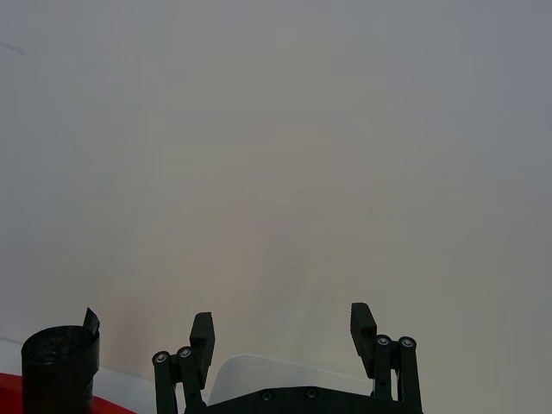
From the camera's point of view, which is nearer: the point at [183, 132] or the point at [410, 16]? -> the point at [410, 16]
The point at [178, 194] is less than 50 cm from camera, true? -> yes
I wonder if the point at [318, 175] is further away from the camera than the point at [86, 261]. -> no
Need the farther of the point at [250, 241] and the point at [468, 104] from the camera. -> the point at [250, 241]
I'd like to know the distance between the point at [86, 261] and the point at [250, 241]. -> roughly 18.9 cm
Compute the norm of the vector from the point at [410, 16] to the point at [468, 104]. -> roughly 8.1 cm
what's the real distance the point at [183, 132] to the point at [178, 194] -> roughly 6.0 cm
